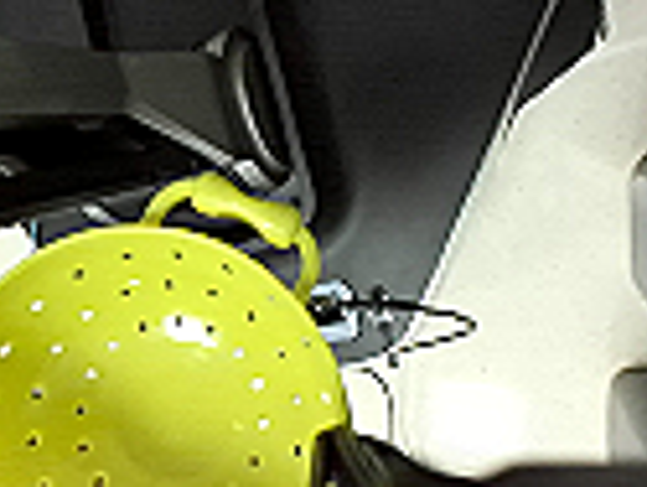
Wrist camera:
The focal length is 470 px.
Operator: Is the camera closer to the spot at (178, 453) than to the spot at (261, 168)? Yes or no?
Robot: yes
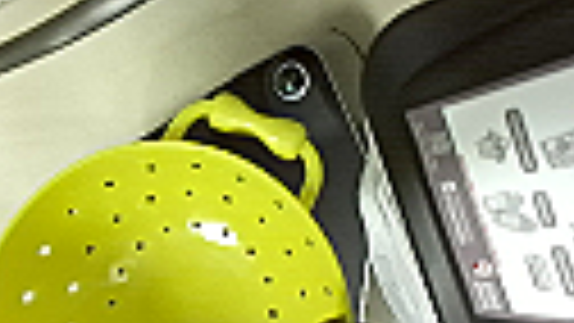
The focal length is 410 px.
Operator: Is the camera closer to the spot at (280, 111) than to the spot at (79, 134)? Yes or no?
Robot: yes
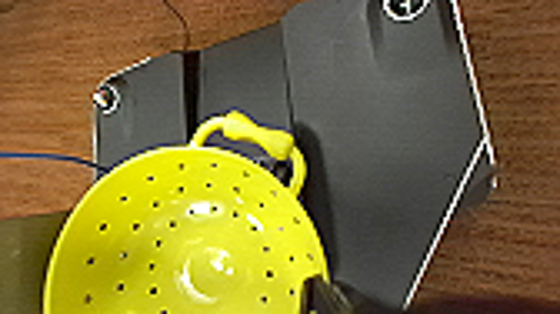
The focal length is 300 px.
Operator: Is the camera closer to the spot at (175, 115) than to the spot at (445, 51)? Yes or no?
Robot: no
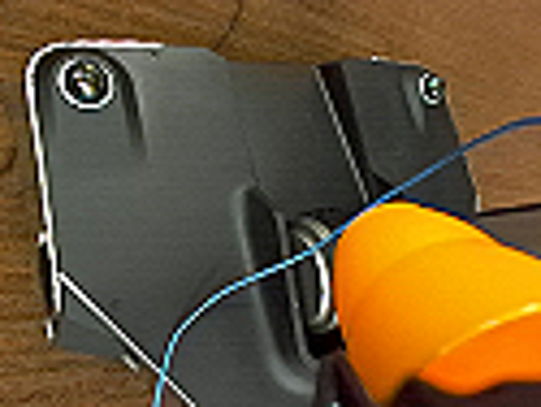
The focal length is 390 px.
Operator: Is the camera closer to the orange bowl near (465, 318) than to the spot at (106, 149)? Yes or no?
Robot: yes
